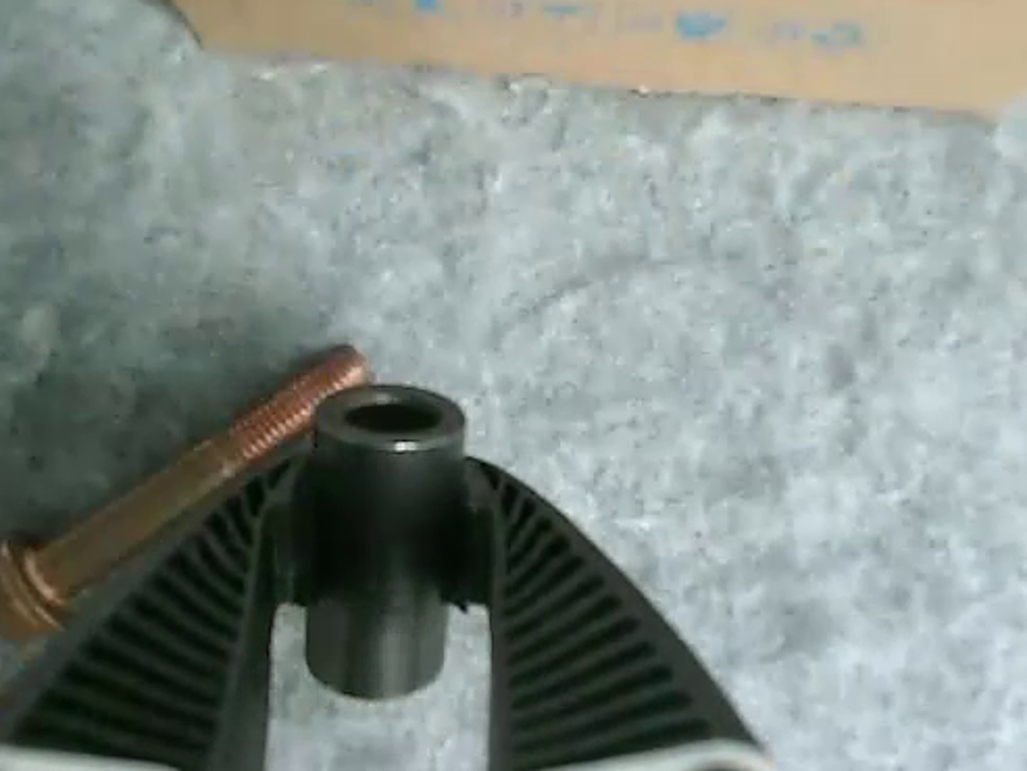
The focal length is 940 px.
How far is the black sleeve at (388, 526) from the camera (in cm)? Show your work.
Physical span ≈ 4.0 cm
Opposite edges: (388, 384), (388, 697)
Apparent span = 697 - 384 = 313 px
Distance from the camera = focal length · physical span / apparent span = 940 · 4.0 / 313 = 12.0 cm
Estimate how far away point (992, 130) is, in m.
0.17
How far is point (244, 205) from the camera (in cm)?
17.6
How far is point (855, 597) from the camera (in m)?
0.16
